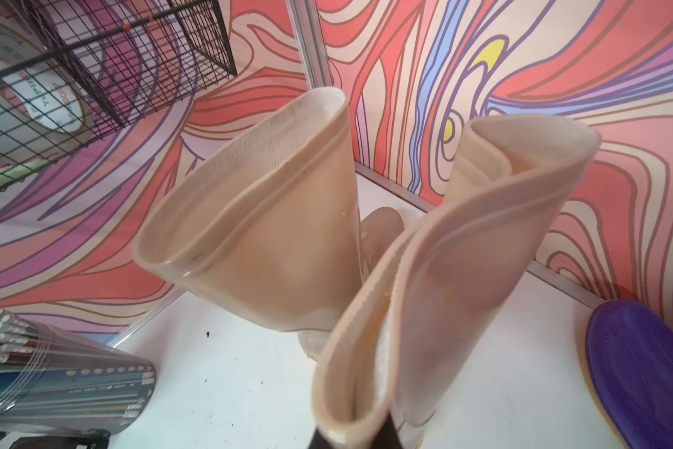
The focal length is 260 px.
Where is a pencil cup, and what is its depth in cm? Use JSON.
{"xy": [76, 386], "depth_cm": 27.6}
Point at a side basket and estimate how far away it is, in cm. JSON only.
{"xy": [119, 52], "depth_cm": 31.4}
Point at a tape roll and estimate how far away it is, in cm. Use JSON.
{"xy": [52, 97], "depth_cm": 21.5}
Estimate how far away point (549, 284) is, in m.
0.365
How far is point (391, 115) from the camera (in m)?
0.453
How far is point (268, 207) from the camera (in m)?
0.156
